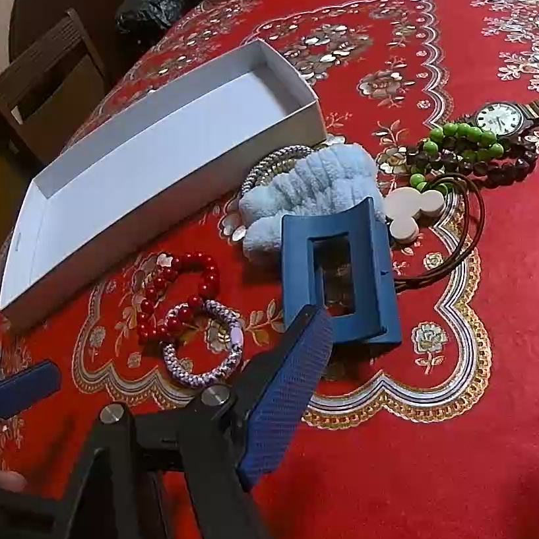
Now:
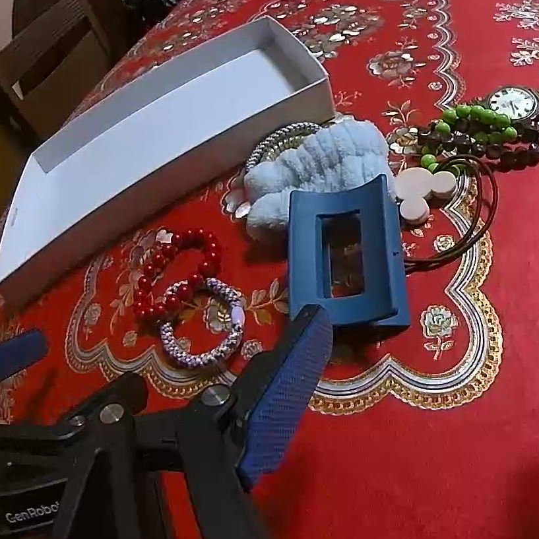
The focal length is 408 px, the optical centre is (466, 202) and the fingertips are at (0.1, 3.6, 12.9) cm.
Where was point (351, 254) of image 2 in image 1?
[344, 274]
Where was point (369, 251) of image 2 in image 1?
[358, 272]
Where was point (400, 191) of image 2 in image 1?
[389, 211]
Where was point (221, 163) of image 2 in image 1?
[217, 187]
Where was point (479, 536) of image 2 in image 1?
out of view
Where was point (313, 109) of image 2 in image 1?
[304, 132]
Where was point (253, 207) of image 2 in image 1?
[248, 230]
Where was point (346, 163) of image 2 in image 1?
[336, 187]
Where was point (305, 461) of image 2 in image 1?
[302, 473]
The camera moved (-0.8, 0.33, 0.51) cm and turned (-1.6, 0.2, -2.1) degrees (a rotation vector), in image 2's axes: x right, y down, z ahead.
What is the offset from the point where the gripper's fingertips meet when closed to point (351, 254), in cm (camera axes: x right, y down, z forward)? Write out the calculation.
Same point in image 1: (344, 274)
Lens distortion: too large to triangulate
Estimated depth: about 20.1 cm
Right of the camera: about -5.9 cm
Down from the camera: about 2.6 cm
From the fingertips = (right, down, depth) - fingertips = (-5.9, 2.6, 20.1) - (0.1, 3.6, 12.9) = (-6.0, -1.0, 7.2) cm
Between the fingers? no
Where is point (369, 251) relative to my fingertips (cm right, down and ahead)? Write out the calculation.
Same point in image 1: (358, 272)
Lens distortion: too large to triangulate
Estimated depth: about 16.9 cm
Right of the camera: about -4.2 cm
Down from the camera: about 2.0 cm
From the fingertips = (right, down, depth) - fingertips = (-4.2, 2.0, 16.9) - (0.1, 3.6, 12.9) = (-4.3, -1.6, 4.0) cm
Between the fingers? no
